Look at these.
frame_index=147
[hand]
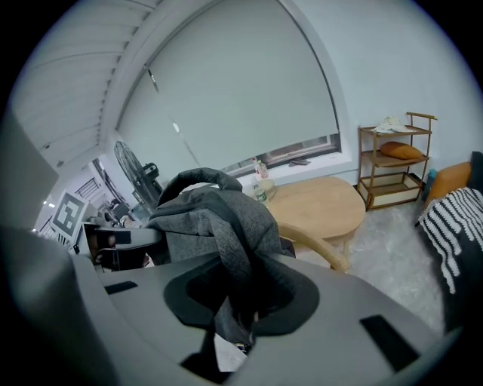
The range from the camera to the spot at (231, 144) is 1.4 m.
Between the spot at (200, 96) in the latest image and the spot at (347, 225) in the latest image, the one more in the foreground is the spot at (347, 225) in the latest image.
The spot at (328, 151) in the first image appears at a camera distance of 1.2 m.
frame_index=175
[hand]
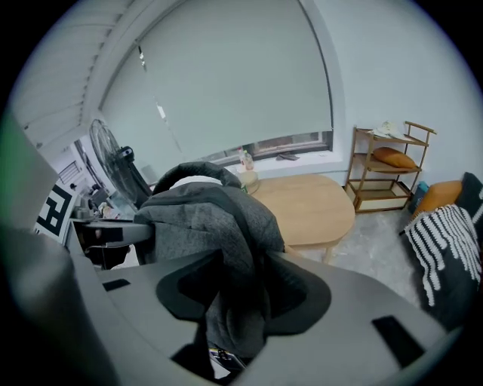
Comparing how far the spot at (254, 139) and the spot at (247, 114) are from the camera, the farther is the spot at (254, 139).
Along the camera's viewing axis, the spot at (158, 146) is 1.6 m out.
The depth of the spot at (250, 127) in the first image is 1.2 m.
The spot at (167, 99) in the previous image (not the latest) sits 1.2 m from the camera.
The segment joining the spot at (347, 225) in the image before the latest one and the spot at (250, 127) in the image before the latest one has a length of 1.3 m.
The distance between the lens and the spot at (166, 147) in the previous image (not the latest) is 1.7 m.
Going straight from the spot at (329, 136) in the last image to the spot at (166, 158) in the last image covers 2.4 m.
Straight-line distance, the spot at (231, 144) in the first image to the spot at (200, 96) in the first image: 0.8 m.
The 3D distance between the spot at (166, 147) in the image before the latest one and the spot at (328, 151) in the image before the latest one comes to 2.5 m.
